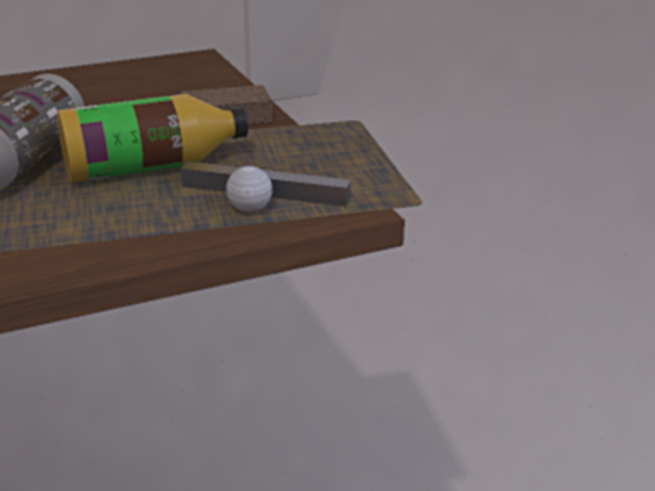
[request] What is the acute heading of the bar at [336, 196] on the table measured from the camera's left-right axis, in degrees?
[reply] 14°
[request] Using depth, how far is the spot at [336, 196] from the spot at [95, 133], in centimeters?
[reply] 22 cm
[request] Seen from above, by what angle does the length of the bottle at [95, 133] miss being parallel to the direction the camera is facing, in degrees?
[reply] 68°
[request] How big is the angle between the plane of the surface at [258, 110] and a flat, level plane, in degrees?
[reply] 90°
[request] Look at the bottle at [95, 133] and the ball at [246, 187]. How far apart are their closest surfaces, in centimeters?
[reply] 7 cm
